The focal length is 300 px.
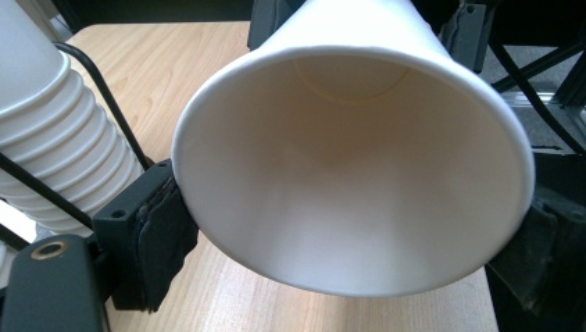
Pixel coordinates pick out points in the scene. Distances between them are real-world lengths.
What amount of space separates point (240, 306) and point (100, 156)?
143mm

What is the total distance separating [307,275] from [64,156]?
18.1 cm

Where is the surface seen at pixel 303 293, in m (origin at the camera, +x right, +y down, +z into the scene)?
(0.007, 0.087, 0.204)

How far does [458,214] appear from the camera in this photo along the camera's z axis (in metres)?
0.08

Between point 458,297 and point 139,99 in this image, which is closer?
point 458,297

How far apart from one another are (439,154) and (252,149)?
57 mm

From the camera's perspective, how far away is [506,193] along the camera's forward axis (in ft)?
0.22

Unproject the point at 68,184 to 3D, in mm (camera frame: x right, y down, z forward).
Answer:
(-148, 12, 197)

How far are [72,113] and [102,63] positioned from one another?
32.6cm

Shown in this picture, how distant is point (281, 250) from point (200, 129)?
0.05 m

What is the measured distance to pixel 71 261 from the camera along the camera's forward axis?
0.06 meters

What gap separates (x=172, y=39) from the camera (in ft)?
1.58

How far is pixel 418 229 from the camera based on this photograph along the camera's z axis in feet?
0.30

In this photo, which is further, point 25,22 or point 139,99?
point 139,99

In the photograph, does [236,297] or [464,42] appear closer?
[464,42]

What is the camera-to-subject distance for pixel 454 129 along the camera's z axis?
81 millimetres

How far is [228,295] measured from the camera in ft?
0.69

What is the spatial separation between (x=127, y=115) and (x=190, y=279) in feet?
0.77

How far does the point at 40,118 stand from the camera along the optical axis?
173 millimetres

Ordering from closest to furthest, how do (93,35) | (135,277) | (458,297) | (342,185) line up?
(135,277), (342,185), (458,297), (93,35)

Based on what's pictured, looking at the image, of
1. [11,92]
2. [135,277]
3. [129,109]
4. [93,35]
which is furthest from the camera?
[93,35]

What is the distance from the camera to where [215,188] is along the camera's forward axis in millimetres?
87

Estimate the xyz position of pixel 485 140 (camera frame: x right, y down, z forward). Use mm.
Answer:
(44, -6, 69)
